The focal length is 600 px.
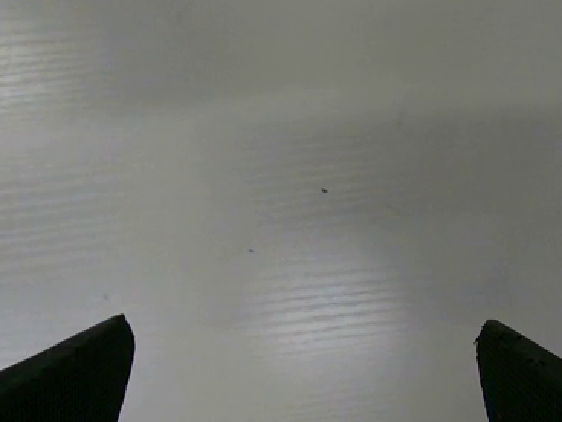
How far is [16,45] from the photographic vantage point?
0.792ft

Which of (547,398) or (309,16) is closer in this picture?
(547,398)

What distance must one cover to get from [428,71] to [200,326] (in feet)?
0.505

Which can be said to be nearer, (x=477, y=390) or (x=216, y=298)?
(x=216, y=298)

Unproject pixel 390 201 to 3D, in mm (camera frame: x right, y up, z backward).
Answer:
(51, 4, -275)

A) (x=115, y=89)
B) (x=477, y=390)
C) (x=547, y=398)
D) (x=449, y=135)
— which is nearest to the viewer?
(x=547, y=398)

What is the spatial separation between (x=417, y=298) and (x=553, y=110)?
0.359ft

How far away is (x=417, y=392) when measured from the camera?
0.302 meters

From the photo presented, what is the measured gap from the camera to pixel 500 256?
0.290 metres

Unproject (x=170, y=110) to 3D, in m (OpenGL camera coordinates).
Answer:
(-0.045, 0.041, -0.254)

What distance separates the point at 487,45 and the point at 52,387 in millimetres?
230

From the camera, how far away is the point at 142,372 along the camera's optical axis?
0.280m

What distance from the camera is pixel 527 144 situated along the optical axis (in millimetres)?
278

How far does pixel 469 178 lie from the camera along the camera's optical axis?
0.278 m

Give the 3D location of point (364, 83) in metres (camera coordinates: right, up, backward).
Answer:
(0.036, 0.055, -0.261)

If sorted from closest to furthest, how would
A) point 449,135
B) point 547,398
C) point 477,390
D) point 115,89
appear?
1. point 547,398
2. point 115,89
3. point 449,135
4. point 477,390

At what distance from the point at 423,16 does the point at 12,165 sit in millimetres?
181

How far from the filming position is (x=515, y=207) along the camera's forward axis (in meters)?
0.285

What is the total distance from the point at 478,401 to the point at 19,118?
0.258m

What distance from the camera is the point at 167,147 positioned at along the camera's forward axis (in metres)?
0.258

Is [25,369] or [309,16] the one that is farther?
[309,16]

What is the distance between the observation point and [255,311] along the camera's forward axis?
28.0 centimetres
